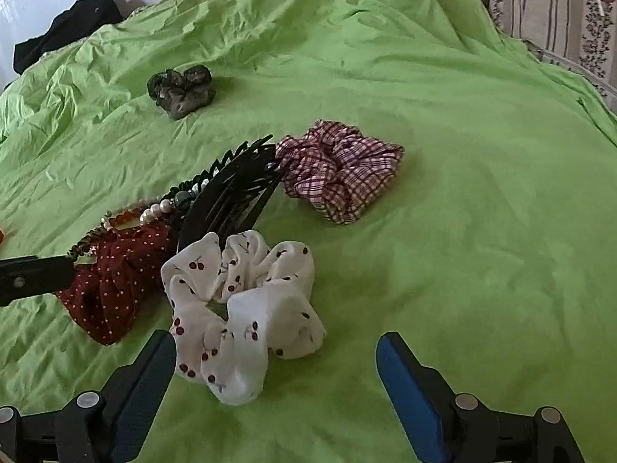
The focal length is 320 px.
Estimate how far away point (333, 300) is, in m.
0.166
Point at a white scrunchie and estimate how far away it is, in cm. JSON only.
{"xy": [262, 328], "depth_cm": 11.7}
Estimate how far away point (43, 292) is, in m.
0.140
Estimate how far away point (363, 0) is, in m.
0.355
